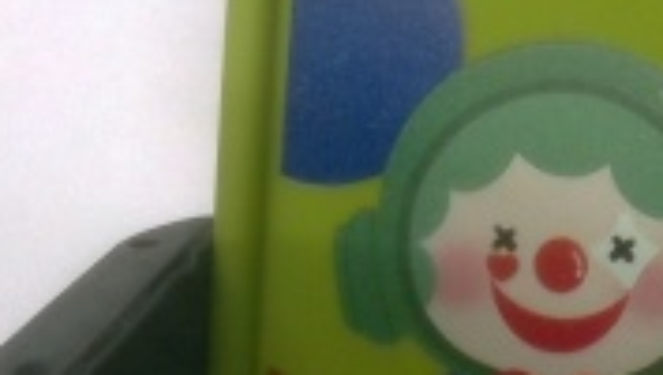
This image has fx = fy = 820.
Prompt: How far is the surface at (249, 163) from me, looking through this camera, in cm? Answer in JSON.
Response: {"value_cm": 8.5}

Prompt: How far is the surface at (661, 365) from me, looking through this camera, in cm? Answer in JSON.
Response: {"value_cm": 7.7}

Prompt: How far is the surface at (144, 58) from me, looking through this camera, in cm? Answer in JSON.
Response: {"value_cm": 17.0}

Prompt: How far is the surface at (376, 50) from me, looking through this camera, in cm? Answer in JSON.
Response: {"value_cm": 8.2}

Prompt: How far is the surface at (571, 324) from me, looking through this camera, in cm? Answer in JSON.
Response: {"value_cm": 7.8}

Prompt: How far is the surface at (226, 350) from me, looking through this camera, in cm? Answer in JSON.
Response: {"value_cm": 8.6}

